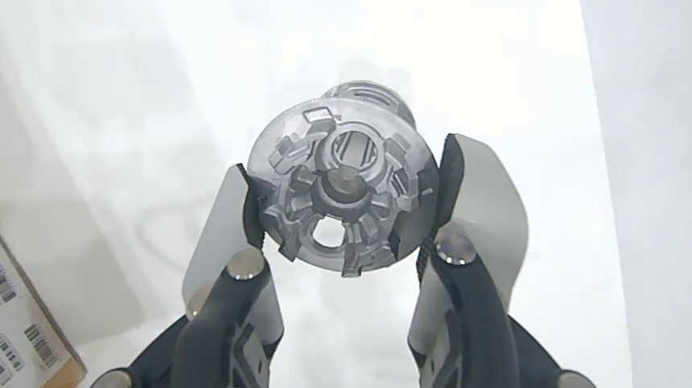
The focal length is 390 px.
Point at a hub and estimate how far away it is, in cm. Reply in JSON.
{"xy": [333, 206], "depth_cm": 11.0}
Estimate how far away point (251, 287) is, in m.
0.081
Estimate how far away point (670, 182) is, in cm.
76.0
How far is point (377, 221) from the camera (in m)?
0.111
